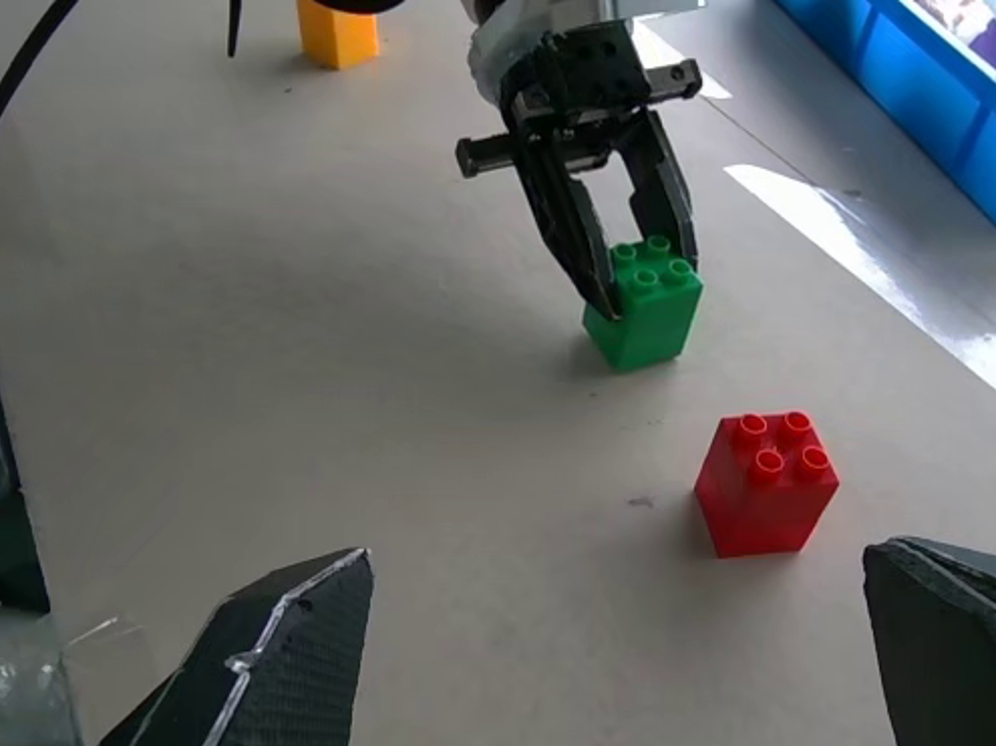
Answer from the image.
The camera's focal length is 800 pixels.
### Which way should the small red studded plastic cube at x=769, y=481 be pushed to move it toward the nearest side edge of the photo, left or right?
Right

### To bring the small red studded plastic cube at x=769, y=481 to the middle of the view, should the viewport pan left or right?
Right

